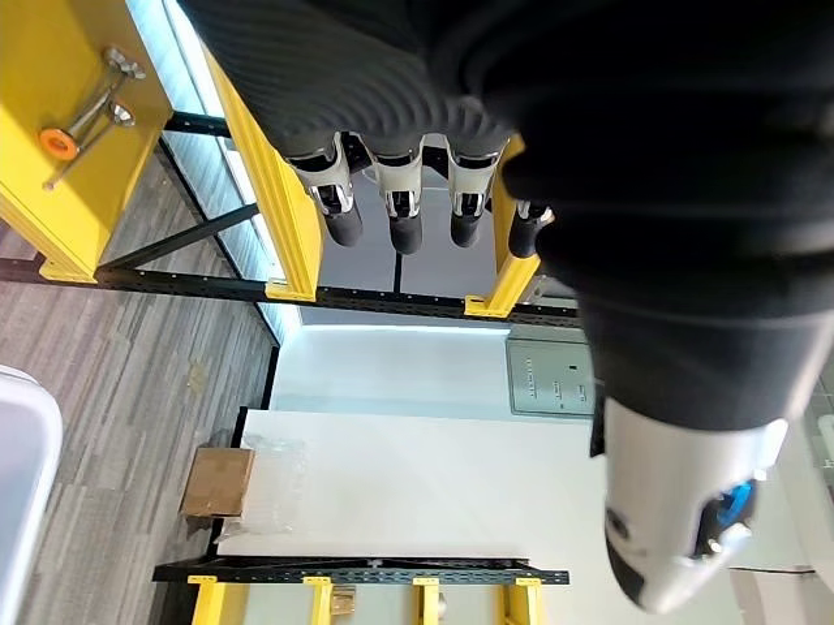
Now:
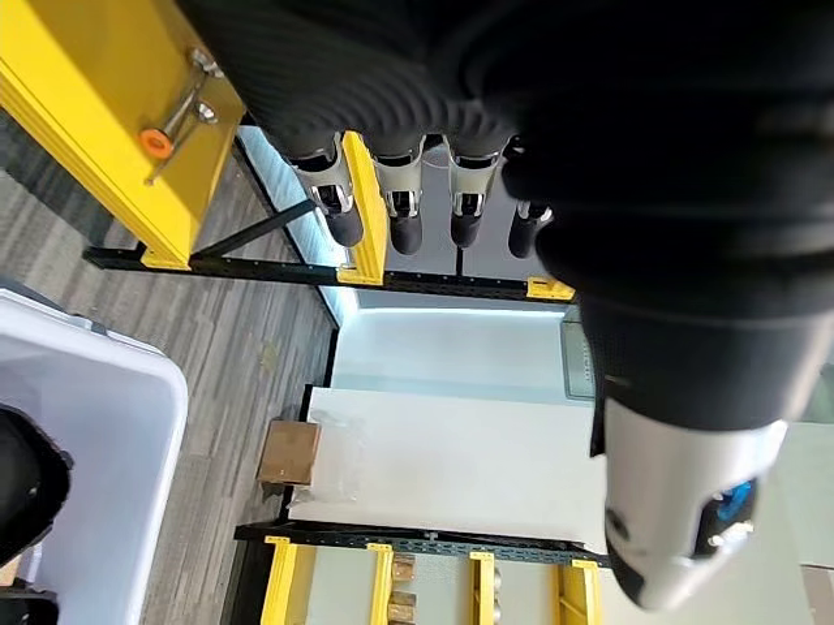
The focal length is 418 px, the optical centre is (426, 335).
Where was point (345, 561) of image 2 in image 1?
[280, 599]
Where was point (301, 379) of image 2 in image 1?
[235, 401]
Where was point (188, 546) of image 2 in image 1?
[95, 592]
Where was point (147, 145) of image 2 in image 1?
[48, 146]
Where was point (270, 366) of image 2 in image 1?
[198, 388]
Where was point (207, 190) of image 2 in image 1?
[121, 197]
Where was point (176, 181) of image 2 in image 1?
[82, 186]
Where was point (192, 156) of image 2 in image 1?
[103, 160]
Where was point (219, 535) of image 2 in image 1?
[134, 578]
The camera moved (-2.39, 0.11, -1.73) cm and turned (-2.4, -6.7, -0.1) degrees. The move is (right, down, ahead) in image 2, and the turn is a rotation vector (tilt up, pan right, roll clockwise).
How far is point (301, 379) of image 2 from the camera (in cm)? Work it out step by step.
Match in image 1: (235, 401)
Lens distortion: small
Without the rotation = (235, 401) rotated by (2.4, 6.7, 0.1) degrees = (292, 380)
Disparity in x = 292 - 301 = -9 px, too small to triangulate
Depth: about 159.5 cm
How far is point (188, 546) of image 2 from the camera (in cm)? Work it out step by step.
Match in image 1: (95, 592)
Lens distortion: small
Without the rotation = (95, 592) rotated by (2.4, 6.7, 0.1) degrees = (174, 549)
Disparity in x = 174 - 188 = -14 px
Pixels from centre = 174 - 426 = -252 px
Depth = (focal length * move right - pixels from centre * move ahead) / disparity = (418 * (-2.39) - (-252) * (-1.73)) / (-14) = (-999.02 - 435.96) / (-14) = -1434.98 / (-14) = 102.5 cm
